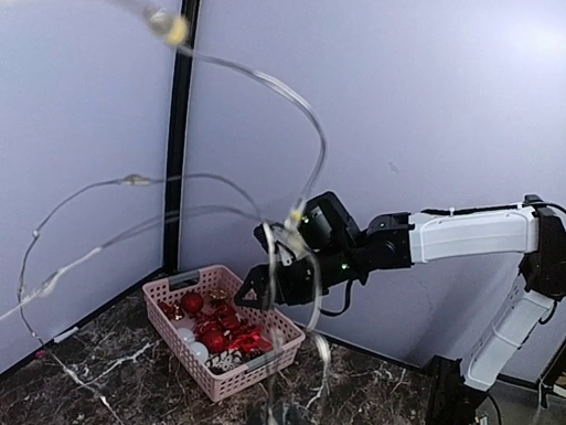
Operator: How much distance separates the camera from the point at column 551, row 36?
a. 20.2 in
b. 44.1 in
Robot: a. 20.2 in
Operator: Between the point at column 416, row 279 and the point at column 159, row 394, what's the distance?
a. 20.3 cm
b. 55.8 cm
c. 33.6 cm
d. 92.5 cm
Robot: b. 55.8 cm
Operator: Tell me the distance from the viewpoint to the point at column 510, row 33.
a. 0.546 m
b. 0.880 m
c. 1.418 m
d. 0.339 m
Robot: a. 0.546 m
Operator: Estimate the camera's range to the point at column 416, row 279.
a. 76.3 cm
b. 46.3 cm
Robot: a. 76.3 cm
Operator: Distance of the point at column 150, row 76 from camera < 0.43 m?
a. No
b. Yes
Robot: a. No
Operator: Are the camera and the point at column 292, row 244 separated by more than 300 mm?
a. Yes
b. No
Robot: a. Yes
